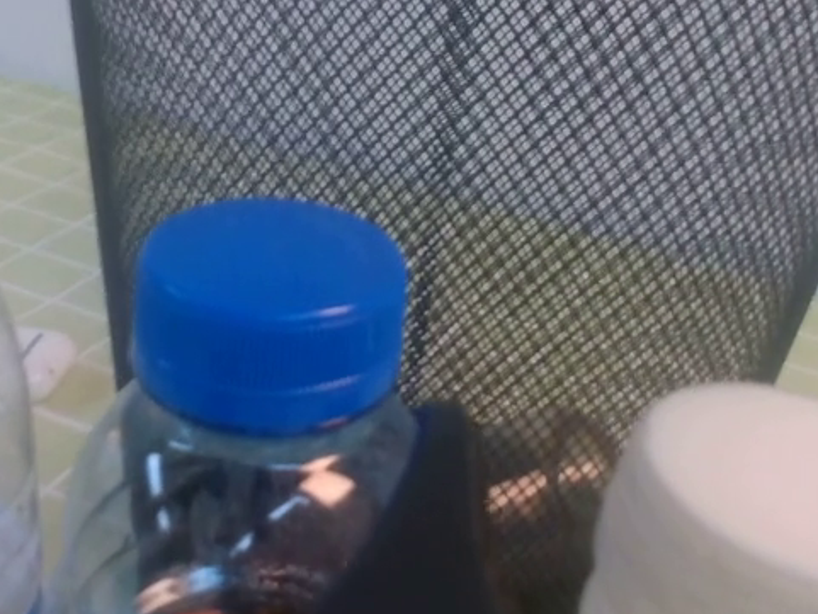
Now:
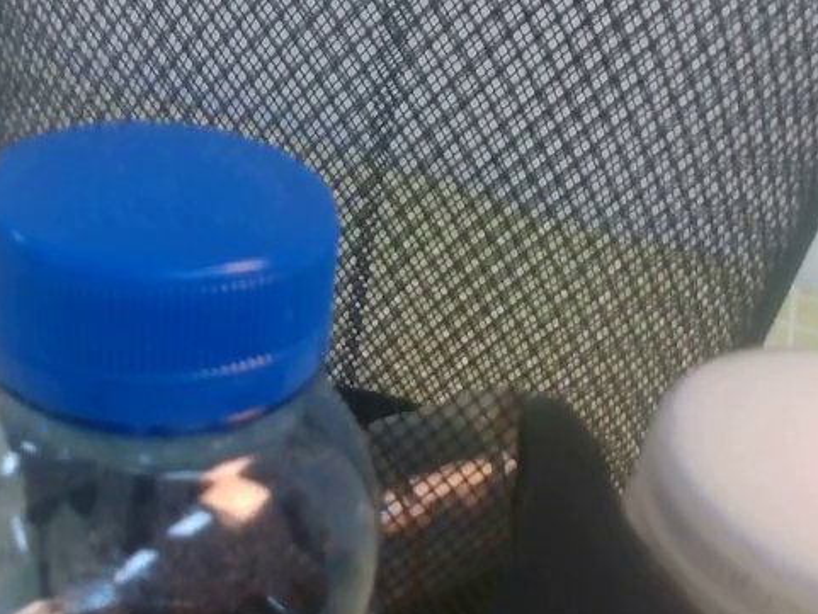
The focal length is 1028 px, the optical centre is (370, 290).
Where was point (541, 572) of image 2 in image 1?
on the gripper
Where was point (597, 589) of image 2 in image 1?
on the gripper
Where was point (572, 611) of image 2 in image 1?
on the gripper
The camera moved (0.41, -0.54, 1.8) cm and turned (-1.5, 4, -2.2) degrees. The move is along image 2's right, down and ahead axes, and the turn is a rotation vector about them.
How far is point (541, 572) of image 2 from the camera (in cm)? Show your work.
Match in image 1: it moves with the camera, so can't triangulate
Depth by eye ~ 8.0 cm
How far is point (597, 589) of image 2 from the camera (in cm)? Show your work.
Match in image 1: it moves with the camera, so can't triangulate
Depth by eye ~ 7.8 cm
